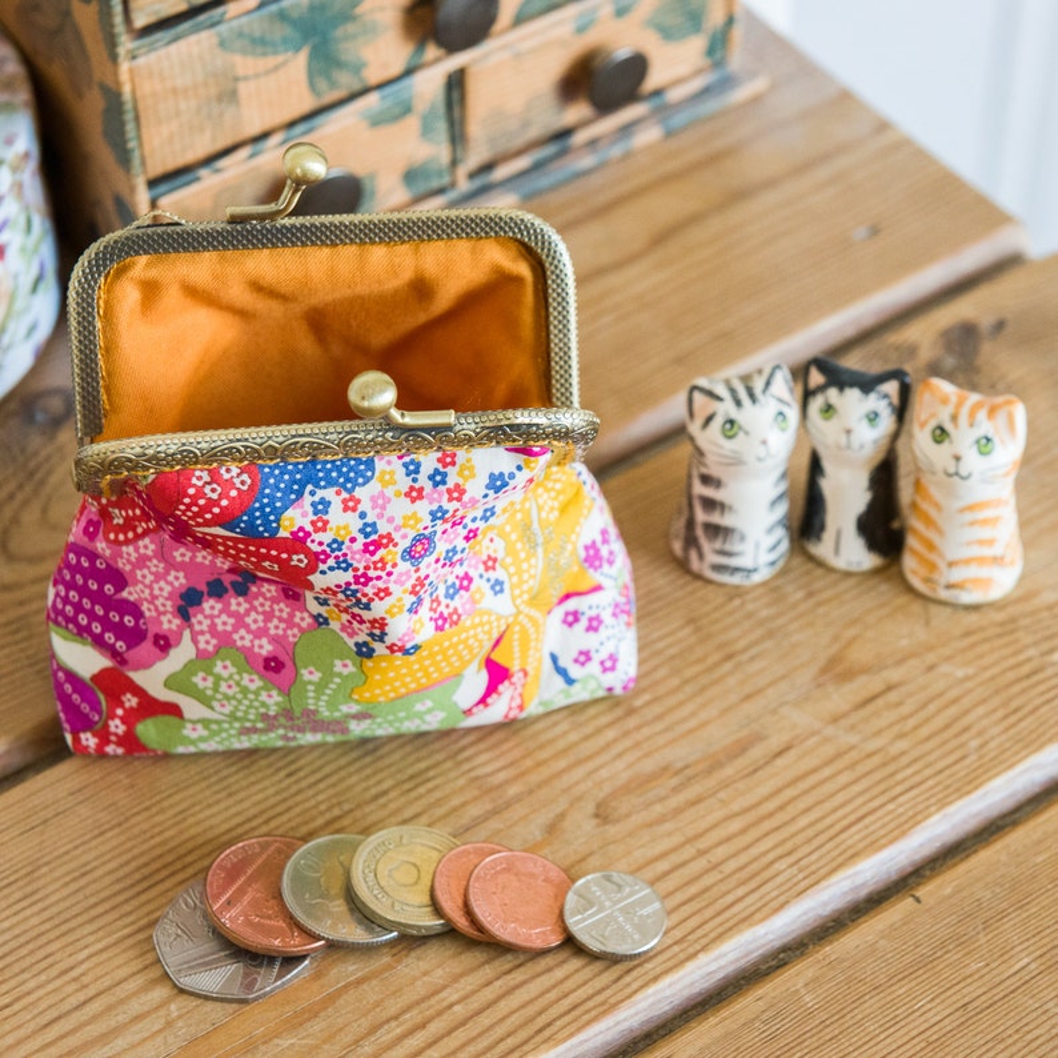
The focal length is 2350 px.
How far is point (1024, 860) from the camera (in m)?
0.51
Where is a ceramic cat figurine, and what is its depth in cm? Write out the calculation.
Position in the image: (964, 496)
Edges: (964, 389), (964, 602)
Apparent size = 602 - 389 = 213 px
Real size: about 4.8 cm
Distance from the camera = focal length * real size / apparent size = 2350 * 4.8 / 213 = 53.0 cm
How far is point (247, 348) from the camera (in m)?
0.50
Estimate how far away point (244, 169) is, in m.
0.57
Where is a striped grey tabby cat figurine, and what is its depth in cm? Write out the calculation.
Position in the image: (738, 476)
Edges: (725, 582), (749, 375)
Apparent size = sqrt((749 - 725)^2 + (582 - 375)^2) = 208 px
Real size: about 4.7 cm
Distance from the camera = focal length * real size / apparent size = 2350 * 4.7 / 208 = 53.1 cm
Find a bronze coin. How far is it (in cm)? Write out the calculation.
Position in the image: (256, 898)
Edges: (235, 845), (279, 954)
Apparent size = sqrt((279 - 235)^2 + (954 - 845)^2) = 118 px
Real size: about 2.5 cm
Distance from the camera = focal length * real size / apparent size = 2350 * 2.5 / 118 = 49.8 cm
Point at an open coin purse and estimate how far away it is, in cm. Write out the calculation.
Position in the image: (332, 485)
Edges: (52, 585), (576, 401)
Apparent size = sqrt((576 - 52)^2 + (585 - 401)^2) = 555 px
Real size: about 11.6 cm
Distance from the camera = focal length * real size / apparent size = 2350 * 11.6 / 555 = 49.1 cm
